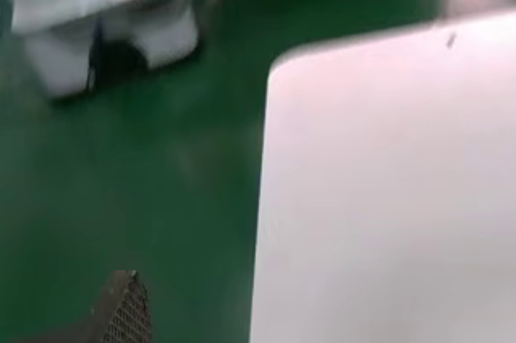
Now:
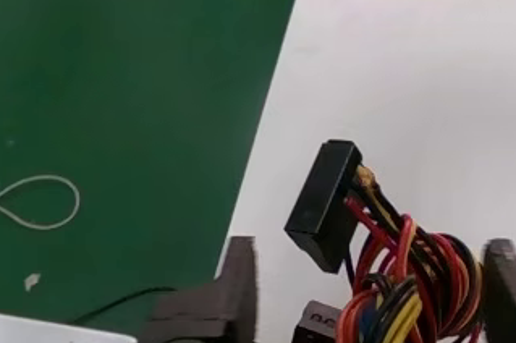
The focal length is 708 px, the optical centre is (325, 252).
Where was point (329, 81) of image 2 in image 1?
[304, 283]
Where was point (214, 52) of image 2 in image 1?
[185, 264]
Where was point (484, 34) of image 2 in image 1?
[431, 210]
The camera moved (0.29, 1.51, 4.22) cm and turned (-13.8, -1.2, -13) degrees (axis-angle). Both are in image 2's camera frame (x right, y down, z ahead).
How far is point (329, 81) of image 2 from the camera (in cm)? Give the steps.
Same point in image 1: (304, 283)
Lens distortion: small
With the camera's turn undone = (304, 283) rotated by (13.8, 1.2, 13) degrees = (332, 108)
Parallax in y = 108 - 81 = 27 px
Pixels from centre = 108 - 252 = -144 px
Depth = (focal length * move down - pixels from centre * move ahead) / parallax = (708 * 1.51 - (-144) * 4.22) / 27 = (1069.08 - (-607.68)) / 27 = 1676.76 / 27 = 62.1 cm
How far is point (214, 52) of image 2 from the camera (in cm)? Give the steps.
Same point in image 1: (185, 264)
Lens distortion: small
With the camera's turn undone = (185, 264) rotated by (13.8, 1.2, 13) degrees = (217, 61)
Parallax in y = 61 - 52 = 9 px, too small to triangulate
Depth ~ 184.3 cm
